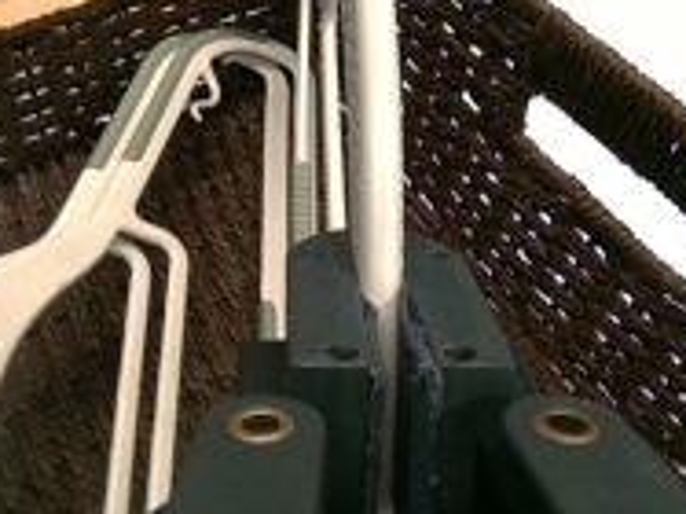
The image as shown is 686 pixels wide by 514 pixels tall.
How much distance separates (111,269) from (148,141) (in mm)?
56

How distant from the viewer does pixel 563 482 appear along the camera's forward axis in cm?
6.5

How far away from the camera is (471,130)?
28.6 centimetres

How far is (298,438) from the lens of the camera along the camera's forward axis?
2.76 inches

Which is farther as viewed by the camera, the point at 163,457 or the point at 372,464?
the point at 163,457

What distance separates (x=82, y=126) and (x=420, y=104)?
0.472 ft

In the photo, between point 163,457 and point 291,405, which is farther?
point 163,457

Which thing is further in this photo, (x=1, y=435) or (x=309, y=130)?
(x=309, y=130)

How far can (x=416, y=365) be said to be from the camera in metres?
0.082

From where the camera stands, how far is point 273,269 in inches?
12.05

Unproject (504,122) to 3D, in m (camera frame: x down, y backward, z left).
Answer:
(-0.045, -0.270, -0.053)

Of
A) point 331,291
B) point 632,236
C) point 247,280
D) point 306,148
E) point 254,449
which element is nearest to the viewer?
point 254,449

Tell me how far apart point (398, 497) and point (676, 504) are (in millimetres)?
31

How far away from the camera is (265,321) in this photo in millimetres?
290

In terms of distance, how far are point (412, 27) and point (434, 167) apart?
55 mm

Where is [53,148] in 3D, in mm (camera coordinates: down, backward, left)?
(-46, -332, 124)

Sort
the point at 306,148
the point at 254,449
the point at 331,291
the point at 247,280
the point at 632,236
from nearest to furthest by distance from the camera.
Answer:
the point at 254,449 → the point at 331,291 → the point at 632,236 → the point at 247,280 → the point at 306,148

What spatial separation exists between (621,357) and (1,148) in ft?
0.818

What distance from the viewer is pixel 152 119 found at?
28.6cm

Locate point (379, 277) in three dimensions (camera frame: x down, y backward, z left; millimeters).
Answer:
(2, -93, -4)

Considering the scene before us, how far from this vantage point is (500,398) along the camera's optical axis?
79 mm

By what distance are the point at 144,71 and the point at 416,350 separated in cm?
25.0

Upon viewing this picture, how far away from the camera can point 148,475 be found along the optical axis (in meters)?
0.256
